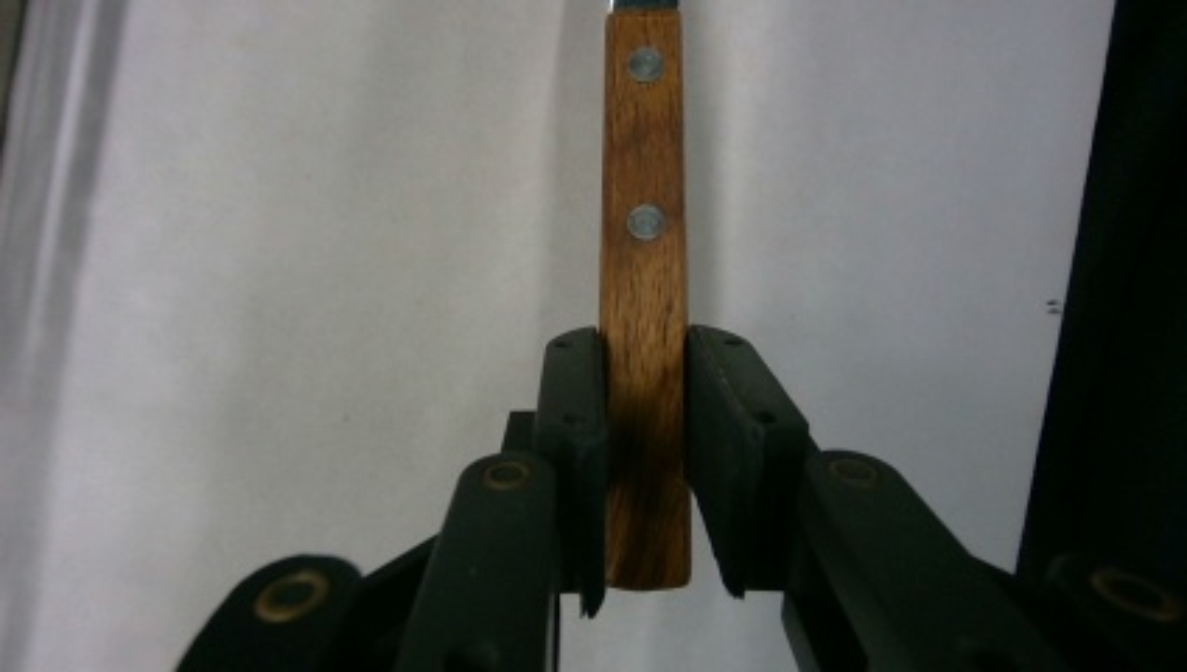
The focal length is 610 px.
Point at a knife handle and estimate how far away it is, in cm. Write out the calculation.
Position in the image: (645, 284)
Edges: (600, 300), (684, 299)
Span in the image = √((684 - 600)² + (300 - 299)²) = 84 px
Physical span ≈ 1.2 cm
Distance = focal length × physical span / span in the image = 610 × 1.2 / 84 = 8.7 cm
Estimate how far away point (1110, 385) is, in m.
0.119
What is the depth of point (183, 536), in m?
0.139
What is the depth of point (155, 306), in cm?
14.2
